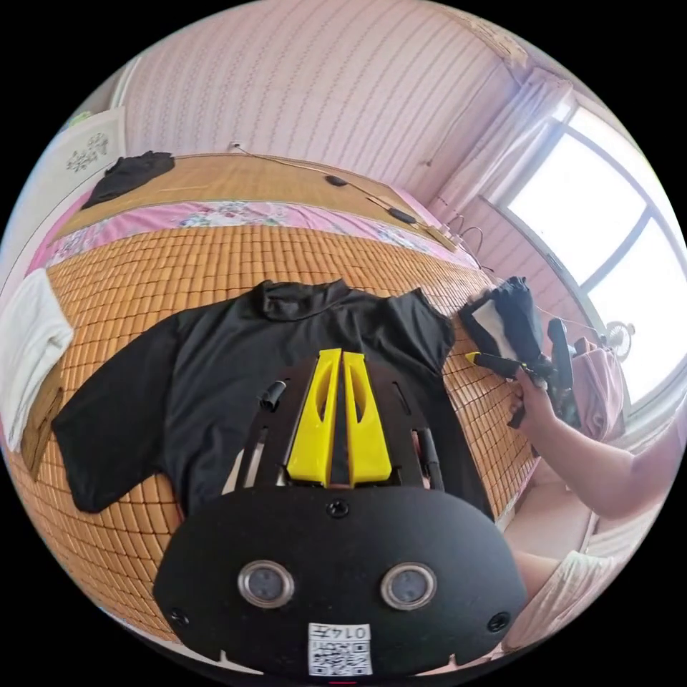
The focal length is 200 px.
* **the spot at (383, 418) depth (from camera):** 0.079 m
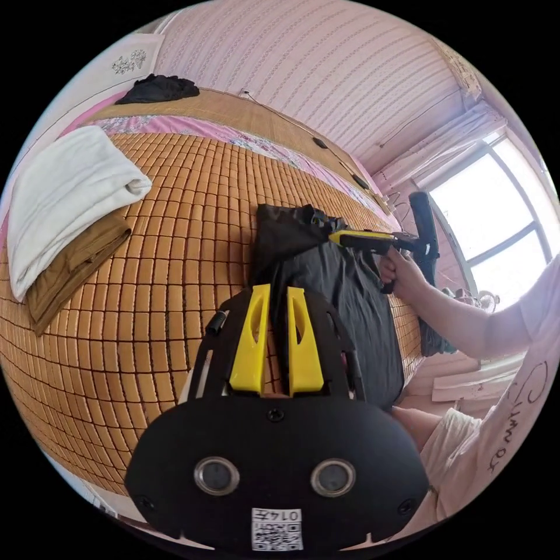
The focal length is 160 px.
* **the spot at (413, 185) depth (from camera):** 1.363 m
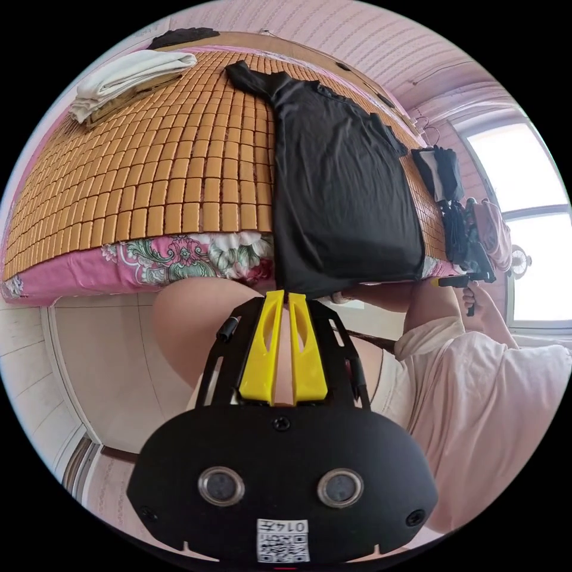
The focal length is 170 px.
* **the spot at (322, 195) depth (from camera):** 0.245 m
